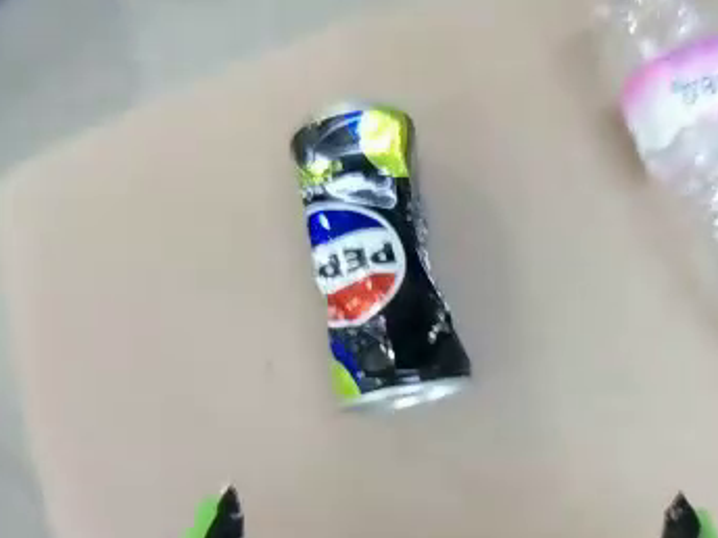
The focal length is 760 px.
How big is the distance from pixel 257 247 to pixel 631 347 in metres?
0.162

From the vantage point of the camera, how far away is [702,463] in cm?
26.6

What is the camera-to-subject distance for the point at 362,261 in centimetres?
26.5

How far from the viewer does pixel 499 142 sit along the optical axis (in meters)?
0.311

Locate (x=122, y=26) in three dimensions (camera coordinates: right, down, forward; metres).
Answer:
(-0.481, -0.499, 1.443)

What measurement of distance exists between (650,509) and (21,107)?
1527mm

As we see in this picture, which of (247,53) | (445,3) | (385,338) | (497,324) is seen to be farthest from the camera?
(247,53)

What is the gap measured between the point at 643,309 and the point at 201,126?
214 mm

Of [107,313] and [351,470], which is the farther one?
[107,313]

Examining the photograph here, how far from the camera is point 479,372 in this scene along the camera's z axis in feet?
0.967

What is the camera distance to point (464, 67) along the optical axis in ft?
1.055

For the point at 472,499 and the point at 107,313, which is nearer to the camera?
the point at 472,499

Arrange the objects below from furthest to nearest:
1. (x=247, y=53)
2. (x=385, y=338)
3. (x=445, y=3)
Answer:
1. (x=247, y=53)
2. (x=445, y=3)
3. (x=385, y=338)

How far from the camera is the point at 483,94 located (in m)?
0.317

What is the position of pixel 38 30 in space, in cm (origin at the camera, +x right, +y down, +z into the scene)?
(-70.0, -53.3, 151.0)

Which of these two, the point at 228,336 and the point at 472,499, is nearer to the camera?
the point at 472,499

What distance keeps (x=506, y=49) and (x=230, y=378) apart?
186 millimetres

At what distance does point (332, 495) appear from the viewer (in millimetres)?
299

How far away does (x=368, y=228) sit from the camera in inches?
10.51

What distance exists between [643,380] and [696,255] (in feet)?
0.180

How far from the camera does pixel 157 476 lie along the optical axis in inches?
12.57

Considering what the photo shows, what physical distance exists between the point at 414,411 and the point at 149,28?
1322mm

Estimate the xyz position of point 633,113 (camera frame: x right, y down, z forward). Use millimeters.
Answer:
(102, -60, 268)
